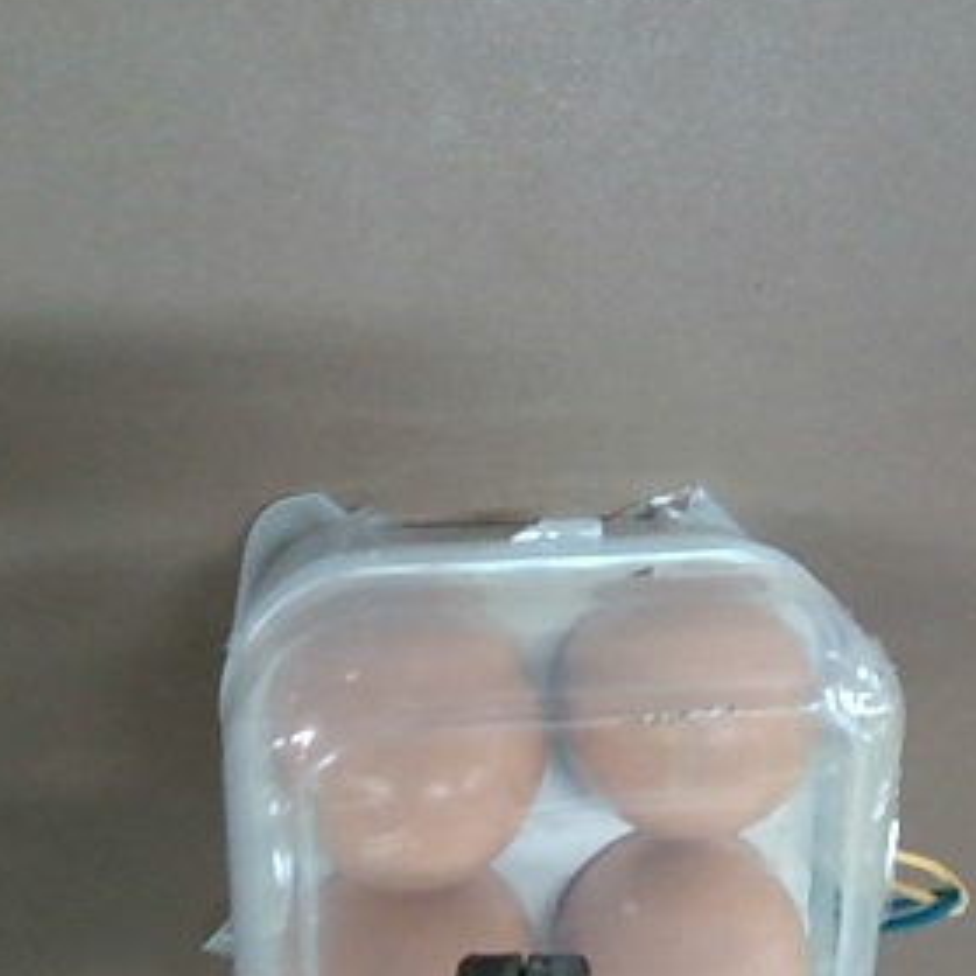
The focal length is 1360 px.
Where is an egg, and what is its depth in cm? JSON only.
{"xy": [687, 683], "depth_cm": 20.2}
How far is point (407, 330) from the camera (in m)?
0.23
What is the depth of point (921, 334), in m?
0.26
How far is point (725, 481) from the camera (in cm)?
25.5
